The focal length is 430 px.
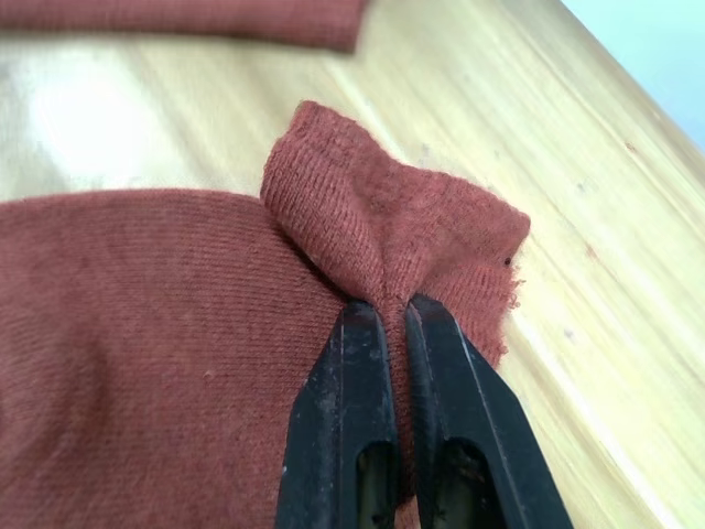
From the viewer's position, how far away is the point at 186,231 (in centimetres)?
9.4

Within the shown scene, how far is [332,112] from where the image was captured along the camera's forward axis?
10.2 cm

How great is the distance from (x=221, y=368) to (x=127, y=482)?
2.5 cm

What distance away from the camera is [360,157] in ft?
0.337

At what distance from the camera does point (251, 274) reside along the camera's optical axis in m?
0.095

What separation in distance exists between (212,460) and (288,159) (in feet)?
0.204

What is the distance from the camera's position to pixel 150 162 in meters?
0.109

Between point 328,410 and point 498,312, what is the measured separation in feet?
0.214

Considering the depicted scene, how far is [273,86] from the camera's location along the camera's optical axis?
0.430ft

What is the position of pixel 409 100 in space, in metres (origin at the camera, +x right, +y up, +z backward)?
(0.019, 0.056, -0.148)

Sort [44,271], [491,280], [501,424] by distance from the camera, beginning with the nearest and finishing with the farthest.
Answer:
[501,424]
[44,271]
[491,280]

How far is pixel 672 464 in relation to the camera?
12.0cm

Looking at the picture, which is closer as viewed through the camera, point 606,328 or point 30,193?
point 30,193

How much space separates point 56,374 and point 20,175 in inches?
2.10

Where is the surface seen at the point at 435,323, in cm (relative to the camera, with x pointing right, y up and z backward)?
(1.6, -1.2, -8.3)

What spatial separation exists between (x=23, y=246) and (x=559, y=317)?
13.7 cm

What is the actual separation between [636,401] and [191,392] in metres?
0.122

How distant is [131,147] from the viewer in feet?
0.360

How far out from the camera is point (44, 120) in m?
0.107

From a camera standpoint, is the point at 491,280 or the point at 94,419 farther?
the point at 491,280

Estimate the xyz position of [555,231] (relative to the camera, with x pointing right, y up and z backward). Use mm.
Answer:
(67, 10, -144)

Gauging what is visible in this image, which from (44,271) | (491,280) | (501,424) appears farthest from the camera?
(491,280)

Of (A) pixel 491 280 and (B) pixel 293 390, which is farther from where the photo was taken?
(A) pixel 491 280
